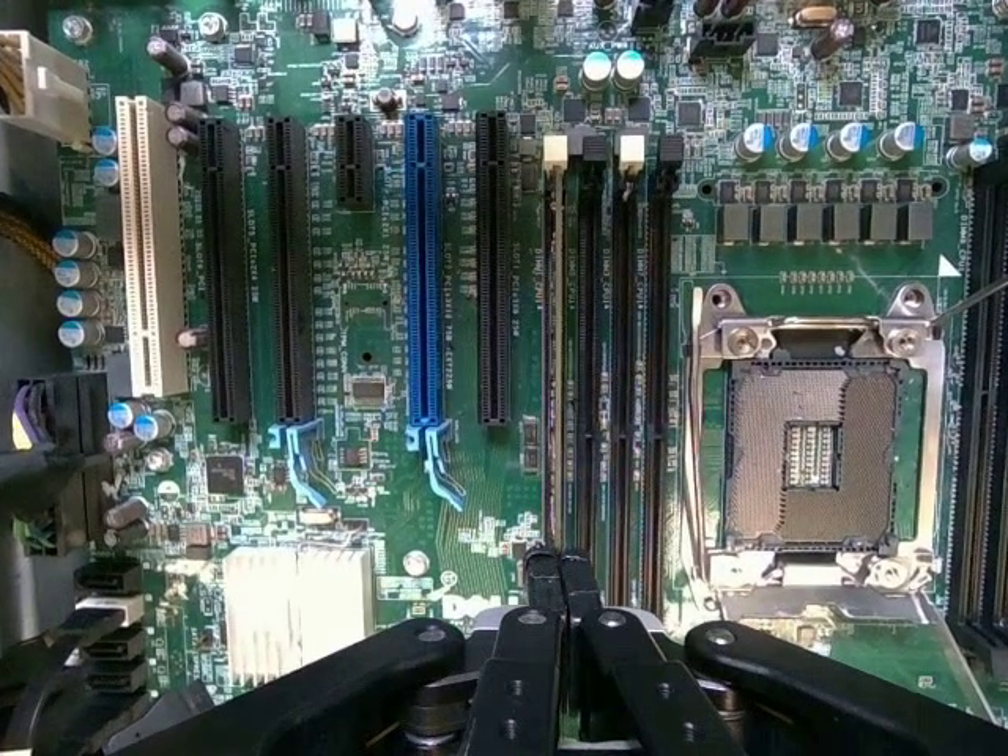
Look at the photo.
how wide the empty processor socket is? Use inches. 1.9
From the green motherboard at (380, 238), how far is the empty processor socket at (821, 449)? Use inches. 5.8
